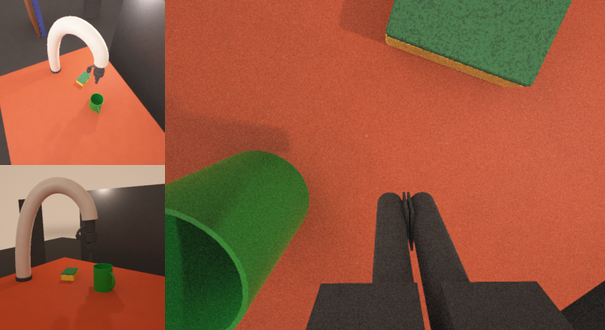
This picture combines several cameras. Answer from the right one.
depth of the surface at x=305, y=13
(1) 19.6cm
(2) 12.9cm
1
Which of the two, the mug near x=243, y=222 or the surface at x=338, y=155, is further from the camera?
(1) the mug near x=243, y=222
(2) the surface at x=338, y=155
2
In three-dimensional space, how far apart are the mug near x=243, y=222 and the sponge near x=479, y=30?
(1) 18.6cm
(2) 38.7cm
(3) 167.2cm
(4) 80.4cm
1
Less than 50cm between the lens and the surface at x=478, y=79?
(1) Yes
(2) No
1
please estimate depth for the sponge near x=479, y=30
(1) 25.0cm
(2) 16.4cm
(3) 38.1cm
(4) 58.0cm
2
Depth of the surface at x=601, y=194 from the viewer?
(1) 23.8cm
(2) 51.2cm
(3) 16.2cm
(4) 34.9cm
1
